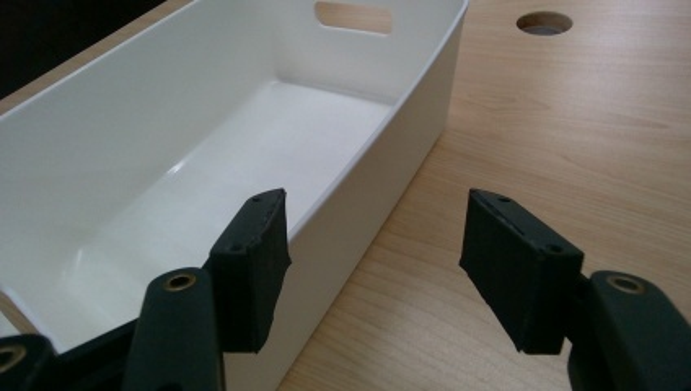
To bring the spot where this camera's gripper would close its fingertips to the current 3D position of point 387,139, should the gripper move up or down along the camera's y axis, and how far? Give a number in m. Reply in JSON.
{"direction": "up", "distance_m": 0.031}

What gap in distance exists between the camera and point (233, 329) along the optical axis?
74mm

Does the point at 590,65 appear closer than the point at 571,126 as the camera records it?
No

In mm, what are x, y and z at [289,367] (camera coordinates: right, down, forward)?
(-27, 85, 174)

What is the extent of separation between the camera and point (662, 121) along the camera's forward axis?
24.3 centimetres

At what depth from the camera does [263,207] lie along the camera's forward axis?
88mm

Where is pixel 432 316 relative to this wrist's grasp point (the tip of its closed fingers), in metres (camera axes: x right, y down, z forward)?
(0.037, 0.057, 0.072)

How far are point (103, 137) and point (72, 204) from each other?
0.049 metres

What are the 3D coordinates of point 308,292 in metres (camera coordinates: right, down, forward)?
(-0.016, 0.042, 0.154)

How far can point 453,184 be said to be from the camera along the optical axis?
0.779 feet

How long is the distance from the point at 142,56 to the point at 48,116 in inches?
2.80

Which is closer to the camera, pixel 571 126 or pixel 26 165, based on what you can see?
pixel 26 165

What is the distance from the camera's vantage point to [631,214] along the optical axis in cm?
20.3

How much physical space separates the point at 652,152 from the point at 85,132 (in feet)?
1.209

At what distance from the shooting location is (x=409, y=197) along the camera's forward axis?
236 millimetres

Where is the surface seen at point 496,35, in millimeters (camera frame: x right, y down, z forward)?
(148, -157, 345)

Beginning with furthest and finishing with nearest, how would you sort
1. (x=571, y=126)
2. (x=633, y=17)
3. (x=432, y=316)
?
(x=633, y=17) > (x=571, y=126) > (x=432, y=316)

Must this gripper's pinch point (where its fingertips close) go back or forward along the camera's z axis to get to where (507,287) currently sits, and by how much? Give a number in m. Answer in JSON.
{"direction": "back", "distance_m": 0.033}

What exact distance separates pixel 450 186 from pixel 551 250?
170 mm

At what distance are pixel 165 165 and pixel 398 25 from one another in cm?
20.9

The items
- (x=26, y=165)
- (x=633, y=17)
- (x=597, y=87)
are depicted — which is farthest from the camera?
(x=633, y=17)

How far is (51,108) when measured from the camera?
0.209 m

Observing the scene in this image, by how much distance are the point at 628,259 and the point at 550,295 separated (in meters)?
0.161

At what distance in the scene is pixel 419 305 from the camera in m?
0.189

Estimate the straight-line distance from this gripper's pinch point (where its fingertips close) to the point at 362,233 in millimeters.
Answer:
78

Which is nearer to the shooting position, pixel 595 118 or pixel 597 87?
pixel 595 118

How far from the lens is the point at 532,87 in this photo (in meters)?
0.288
